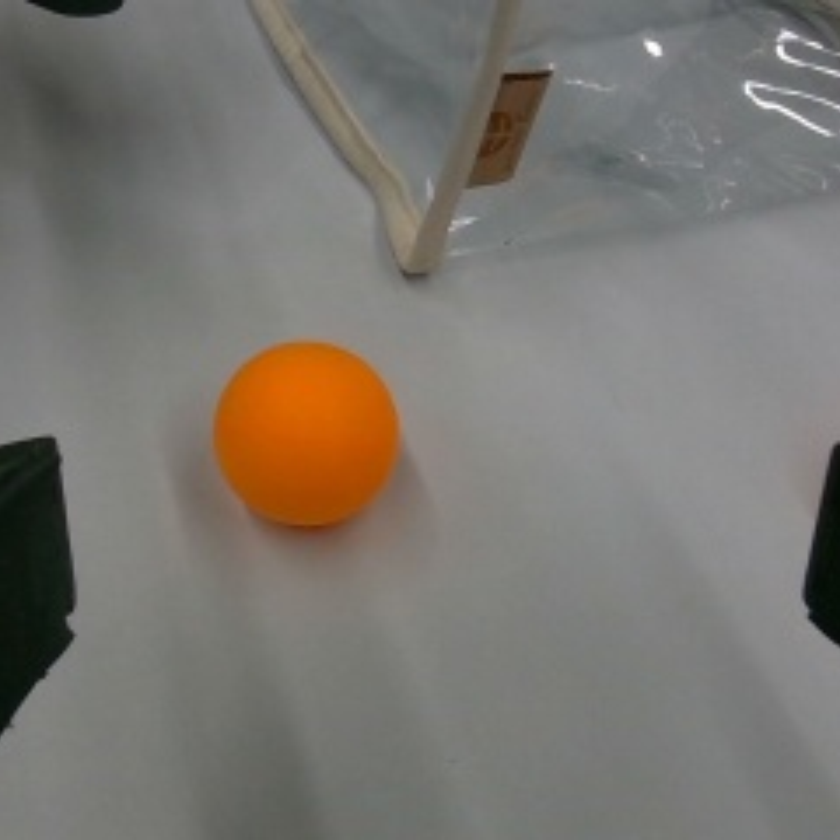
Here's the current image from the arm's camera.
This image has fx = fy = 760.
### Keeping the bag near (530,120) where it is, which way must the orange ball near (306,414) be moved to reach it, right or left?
right

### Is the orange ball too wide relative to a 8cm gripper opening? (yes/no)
no

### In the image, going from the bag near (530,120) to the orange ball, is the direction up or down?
down

